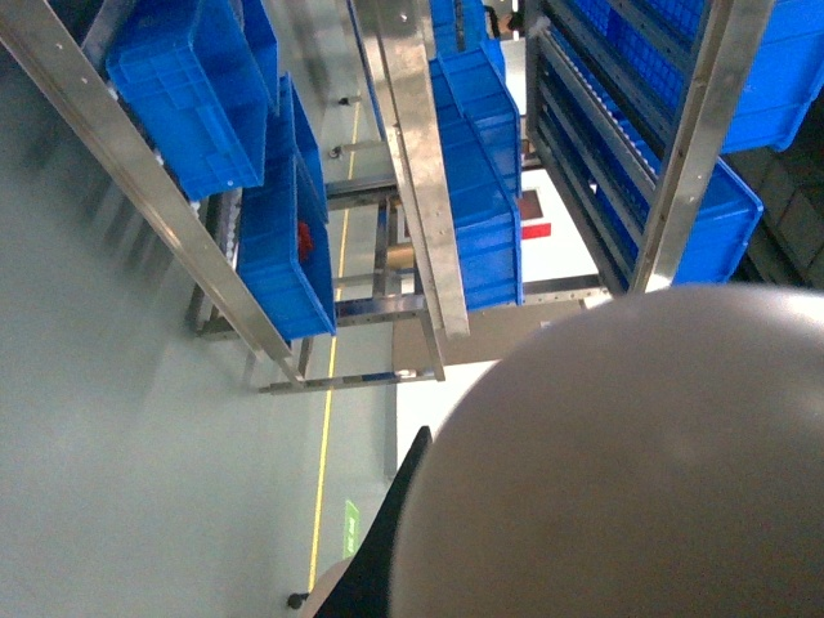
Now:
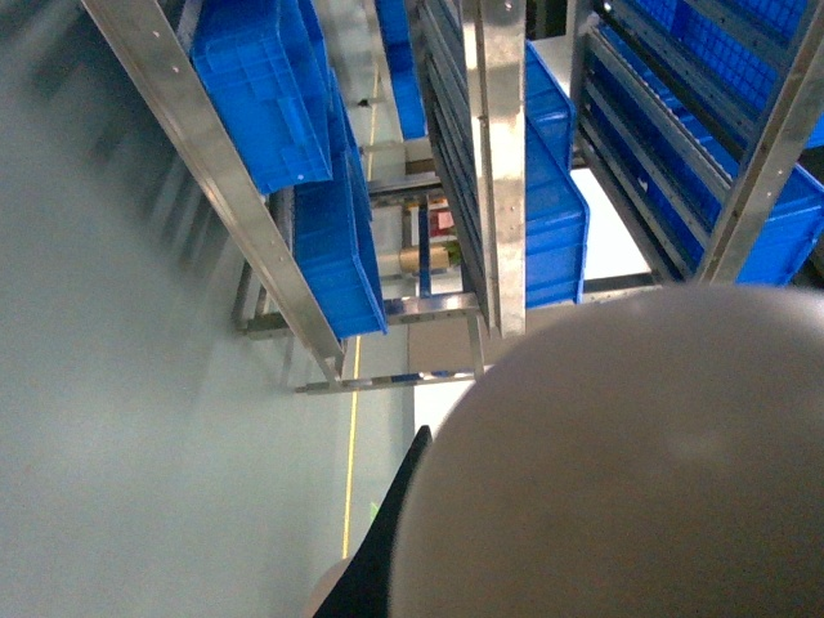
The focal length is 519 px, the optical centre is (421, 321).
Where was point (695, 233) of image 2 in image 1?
[633, 235]
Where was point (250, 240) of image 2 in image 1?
[182, 244]
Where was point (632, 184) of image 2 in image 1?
[583, 186]
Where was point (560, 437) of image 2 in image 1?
on the gripper
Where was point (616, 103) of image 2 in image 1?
[565, 105]
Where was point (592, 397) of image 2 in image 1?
on the gripper
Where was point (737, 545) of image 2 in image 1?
on the gripper
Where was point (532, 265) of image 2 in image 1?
[470, 268]
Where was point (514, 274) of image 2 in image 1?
[450, 277]
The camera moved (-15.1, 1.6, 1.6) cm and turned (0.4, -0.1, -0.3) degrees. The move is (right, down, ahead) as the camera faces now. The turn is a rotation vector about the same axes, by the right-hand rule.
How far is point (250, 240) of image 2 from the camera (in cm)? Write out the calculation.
Match in image 1: (182, 244)
Lens distortion: small
Without the rotation = (182, 244) rotated by (-0.4, 0.1, 0.3) degrees = (184, 247)
Parallax in x = 184 - 250 = -66 px
Pixels from centre = 184 - 421 = -237 px
Depth = (focal length · move right - pixels from centre · move ahead) / parallax = (519 · (-15.1) - (-237) · 1.6) / (-66) = (-7836.9 - (-379.2)) / (-66) = -7457.7 / (-66) = 113.0 cm
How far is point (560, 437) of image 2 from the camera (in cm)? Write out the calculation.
Match in image 1: it moves with the camera, so can't triangulate
Depth by eye ≈ 6.9 cm
